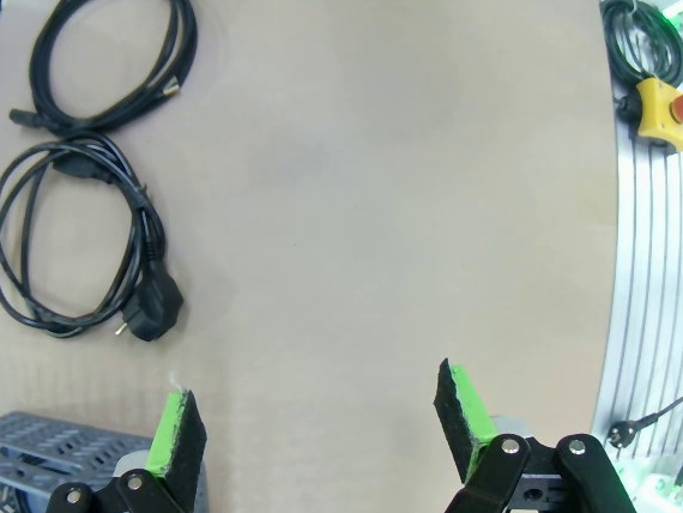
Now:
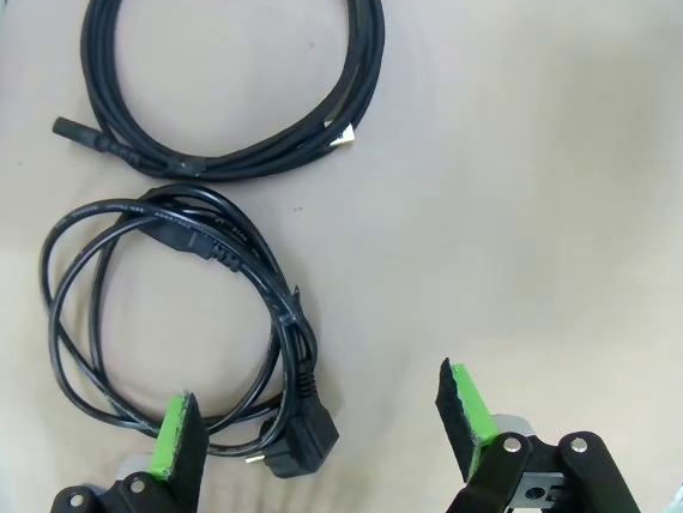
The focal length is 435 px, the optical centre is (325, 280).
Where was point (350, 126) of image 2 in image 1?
[175, 78]
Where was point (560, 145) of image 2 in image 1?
[325, 61]
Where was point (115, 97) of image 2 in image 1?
[46, 94]
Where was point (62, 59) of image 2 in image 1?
[18, 80]
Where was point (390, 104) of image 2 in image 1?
[202, 65]
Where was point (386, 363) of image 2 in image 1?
[218, 239]
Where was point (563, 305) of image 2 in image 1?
[357, 172]
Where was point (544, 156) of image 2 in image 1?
[314, 70]
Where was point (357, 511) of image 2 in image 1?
[224, 399]
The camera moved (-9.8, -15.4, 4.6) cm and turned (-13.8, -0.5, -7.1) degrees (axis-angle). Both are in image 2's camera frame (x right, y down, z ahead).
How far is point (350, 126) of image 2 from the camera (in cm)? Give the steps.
In image 1: (175, 78)
Lens distortion: too large to triangulate
Depth by eye ≈ 19.9 cm
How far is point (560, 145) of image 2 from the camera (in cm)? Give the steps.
In image 1: (325, 61)
Lens distortion: too large to triangulate
Depth by eye ≈ 20.0 cm
